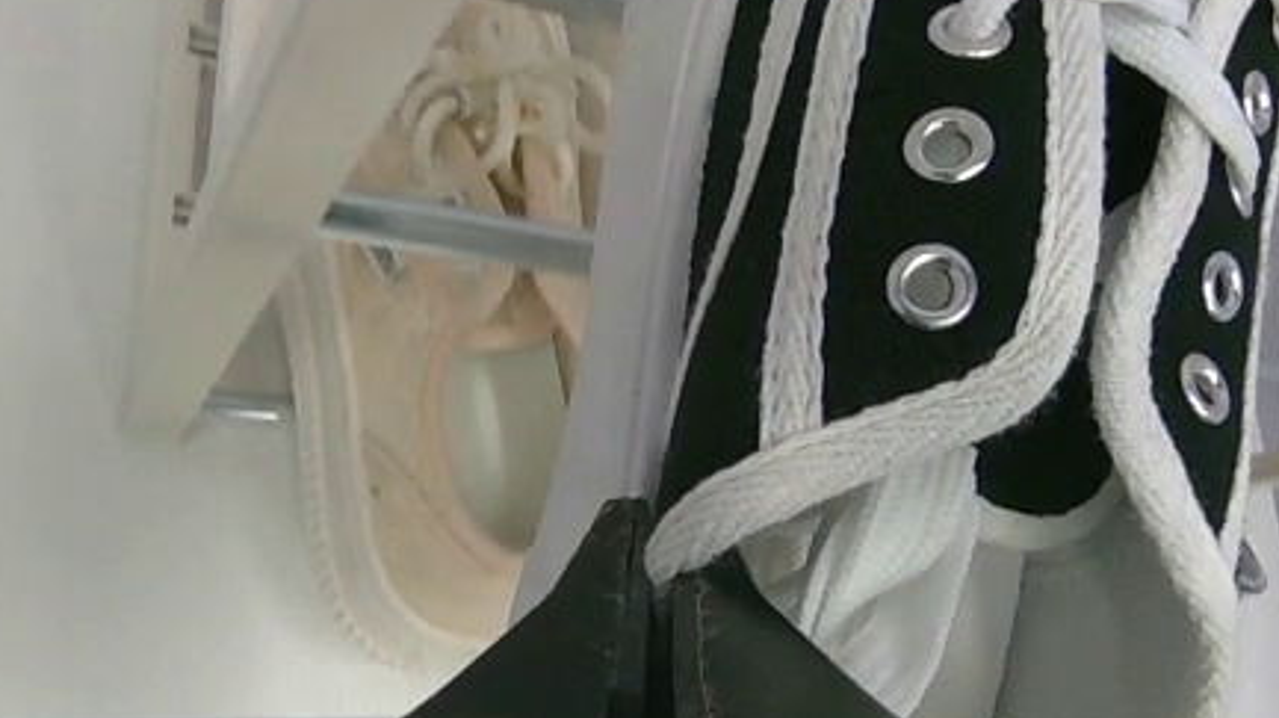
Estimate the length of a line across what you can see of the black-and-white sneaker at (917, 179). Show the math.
Actual size: about 8.3 cm
Edge pixels: (613, 137), (1266, 229)
Size in pixels = sqrt((1266 - 613)^2 + (229 - 137)^2) = 659 px
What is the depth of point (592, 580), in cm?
11.2
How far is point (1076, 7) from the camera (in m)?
0.127
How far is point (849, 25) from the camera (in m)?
0.128
